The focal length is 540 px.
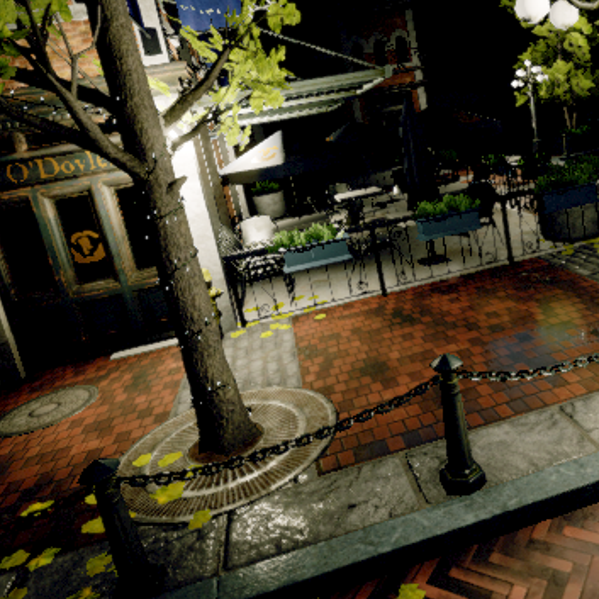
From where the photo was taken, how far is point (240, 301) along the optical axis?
7659 mm

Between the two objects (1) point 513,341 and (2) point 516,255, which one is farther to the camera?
(2) point 516,255

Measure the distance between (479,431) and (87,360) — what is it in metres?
5.81

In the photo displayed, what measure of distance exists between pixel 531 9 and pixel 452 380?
2.62 m

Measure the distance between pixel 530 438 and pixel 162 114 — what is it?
12.2 ft

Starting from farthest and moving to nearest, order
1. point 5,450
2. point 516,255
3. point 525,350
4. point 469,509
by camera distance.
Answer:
point 516,255 → point 5,450 → point 525,350 → point 469,509

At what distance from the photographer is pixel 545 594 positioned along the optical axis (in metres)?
2.78

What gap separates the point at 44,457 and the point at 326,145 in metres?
6.59

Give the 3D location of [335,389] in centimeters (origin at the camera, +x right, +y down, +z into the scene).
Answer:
(38, 84, 531)

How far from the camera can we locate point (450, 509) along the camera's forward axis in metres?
3.32

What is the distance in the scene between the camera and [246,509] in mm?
3922

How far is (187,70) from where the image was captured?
22.3 ft

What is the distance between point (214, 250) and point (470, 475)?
4.88 m

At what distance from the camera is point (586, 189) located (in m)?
7.20

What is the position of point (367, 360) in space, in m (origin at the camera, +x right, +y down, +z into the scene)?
(0.75, 0.62, 5.76)

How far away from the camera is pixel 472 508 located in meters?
3.27

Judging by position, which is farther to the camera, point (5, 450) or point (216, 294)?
point (216, 294)

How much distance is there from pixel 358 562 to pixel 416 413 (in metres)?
1.56

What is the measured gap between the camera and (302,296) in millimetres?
8414

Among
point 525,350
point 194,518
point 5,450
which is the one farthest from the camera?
point 5,450

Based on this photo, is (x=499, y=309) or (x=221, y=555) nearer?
(x=221, y=555)

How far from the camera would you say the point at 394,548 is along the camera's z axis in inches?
125

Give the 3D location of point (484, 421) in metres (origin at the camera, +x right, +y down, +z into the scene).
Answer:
(1.45, 0.94, 4.14)
